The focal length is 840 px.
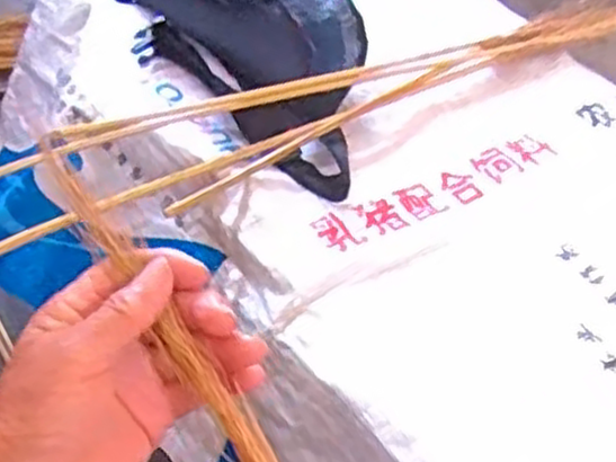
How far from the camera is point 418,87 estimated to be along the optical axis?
2.729ft

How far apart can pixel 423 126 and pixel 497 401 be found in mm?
307

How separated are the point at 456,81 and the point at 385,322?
1.074 feet

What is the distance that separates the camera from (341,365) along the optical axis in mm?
607

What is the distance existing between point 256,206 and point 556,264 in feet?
0.82

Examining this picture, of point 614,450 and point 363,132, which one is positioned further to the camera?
point 363,132

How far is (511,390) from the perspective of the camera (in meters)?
0.61

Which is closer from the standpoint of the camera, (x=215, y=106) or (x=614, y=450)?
(x=614, y=450)

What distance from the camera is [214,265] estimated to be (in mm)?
714

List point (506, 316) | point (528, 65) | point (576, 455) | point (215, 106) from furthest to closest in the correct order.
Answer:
point (528, 65) → point (215, 106) → point (506, 316) → point (576, 455)

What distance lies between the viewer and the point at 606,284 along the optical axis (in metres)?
0.68

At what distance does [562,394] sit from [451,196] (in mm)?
212

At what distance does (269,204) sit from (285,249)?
0.162 feet

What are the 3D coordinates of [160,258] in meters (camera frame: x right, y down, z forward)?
(-0.063, 0.012, 0.356)

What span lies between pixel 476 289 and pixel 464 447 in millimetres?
147

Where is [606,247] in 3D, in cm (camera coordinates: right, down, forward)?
(24.8, 1.5, 70.9)

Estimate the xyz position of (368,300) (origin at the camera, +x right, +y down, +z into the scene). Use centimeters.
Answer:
(4.6, 5.4, 64.3)

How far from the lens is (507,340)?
2.085 ft

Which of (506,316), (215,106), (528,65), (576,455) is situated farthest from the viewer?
(528,65)

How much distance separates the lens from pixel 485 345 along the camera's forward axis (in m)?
0.63

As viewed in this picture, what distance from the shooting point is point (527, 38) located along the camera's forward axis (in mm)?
886

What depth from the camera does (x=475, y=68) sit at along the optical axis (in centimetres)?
87.0

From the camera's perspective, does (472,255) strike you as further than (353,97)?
No
